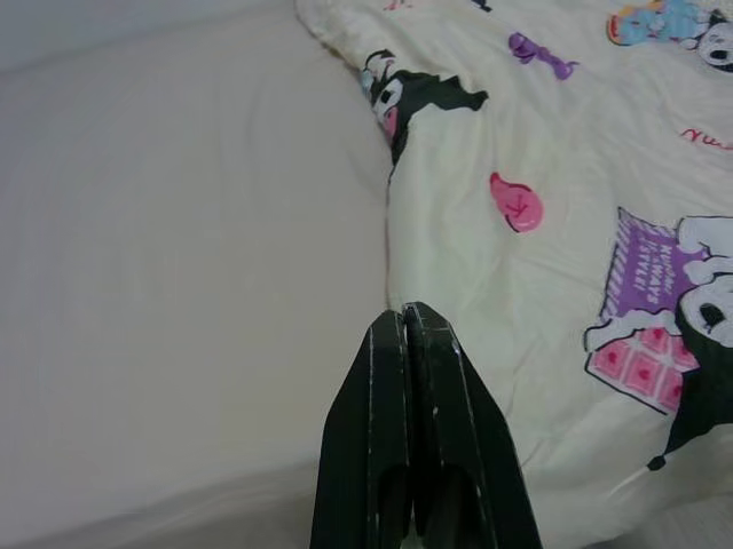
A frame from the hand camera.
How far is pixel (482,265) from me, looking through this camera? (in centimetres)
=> Roughly 42.0 cm from the viewpoint.
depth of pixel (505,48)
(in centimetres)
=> Looks like 65.2 cm.
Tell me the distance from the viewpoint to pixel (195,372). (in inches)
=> Its depth is about 17.6 in.
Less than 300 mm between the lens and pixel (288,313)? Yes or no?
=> no
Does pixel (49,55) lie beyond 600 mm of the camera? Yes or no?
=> yes
